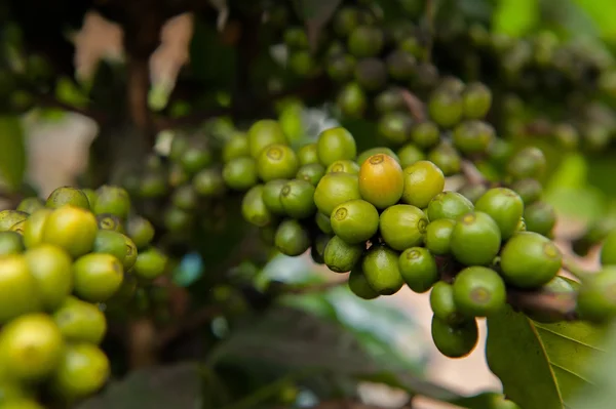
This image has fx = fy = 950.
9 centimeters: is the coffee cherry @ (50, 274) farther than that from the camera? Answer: yes
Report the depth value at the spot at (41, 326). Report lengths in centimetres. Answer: about 18.6 centimeters
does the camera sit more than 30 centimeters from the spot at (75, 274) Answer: no
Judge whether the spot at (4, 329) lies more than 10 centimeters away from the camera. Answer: yes
